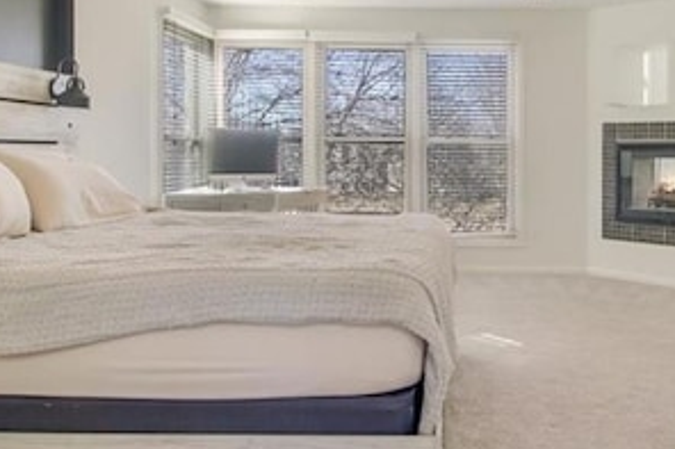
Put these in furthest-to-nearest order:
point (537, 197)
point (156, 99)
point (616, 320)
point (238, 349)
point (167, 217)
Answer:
point (537, 197)
point (156, 99)
point (616, 320)
point (167, 217)
point (238, 349)

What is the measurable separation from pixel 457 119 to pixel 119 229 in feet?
12.1

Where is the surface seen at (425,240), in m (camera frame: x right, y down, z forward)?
(0.35, 0.06, 2.58)

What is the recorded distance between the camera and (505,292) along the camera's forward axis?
508cm

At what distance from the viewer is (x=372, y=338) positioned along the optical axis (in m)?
1.81

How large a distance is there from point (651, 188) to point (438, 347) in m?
4.37

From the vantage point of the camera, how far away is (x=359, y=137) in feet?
20.1

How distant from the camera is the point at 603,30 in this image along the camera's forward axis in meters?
5.51

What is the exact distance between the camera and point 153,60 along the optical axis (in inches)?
195

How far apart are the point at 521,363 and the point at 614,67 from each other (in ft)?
10.9

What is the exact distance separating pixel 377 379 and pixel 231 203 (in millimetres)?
3208

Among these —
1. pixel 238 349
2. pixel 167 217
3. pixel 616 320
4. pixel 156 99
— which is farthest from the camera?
pixel 156 99

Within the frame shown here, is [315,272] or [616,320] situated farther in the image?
[616,320]

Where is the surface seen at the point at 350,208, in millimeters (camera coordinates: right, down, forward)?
(149, -158, 6227)

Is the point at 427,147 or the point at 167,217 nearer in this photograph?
the point at 167,217

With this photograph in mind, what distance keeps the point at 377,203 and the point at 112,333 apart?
441 centimetres

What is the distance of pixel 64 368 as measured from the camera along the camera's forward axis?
198 cm

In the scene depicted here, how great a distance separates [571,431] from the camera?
2.55m

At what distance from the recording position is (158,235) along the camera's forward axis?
2.81m

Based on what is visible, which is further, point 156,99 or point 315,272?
point 156,99

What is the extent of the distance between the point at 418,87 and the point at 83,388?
4.57 metres

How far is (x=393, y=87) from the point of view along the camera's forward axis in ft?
19.8

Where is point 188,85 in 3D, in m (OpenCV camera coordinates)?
(-1.16, -1.14, 5.64)
